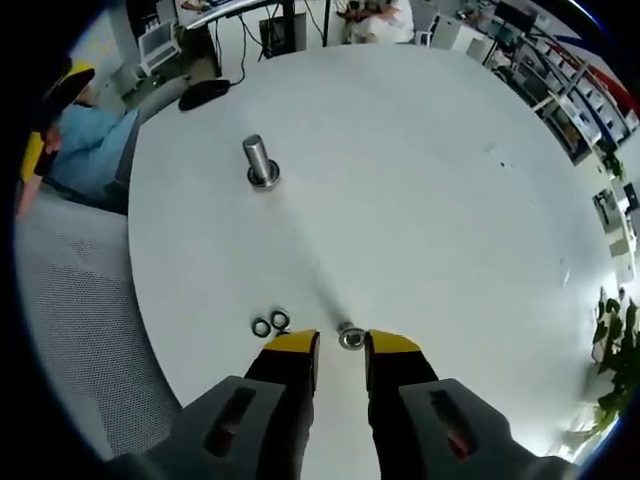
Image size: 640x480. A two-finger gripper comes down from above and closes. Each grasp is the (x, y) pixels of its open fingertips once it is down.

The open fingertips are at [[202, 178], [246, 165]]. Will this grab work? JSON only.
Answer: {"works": false, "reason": "finger_hits_object"}

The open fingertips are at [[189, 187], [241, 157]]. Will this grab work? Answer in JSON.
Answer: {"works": false, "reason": "misses"}

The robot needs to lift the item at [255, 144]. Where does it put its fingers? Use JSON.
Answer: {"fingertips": [[235, 168], [284, 154]]}

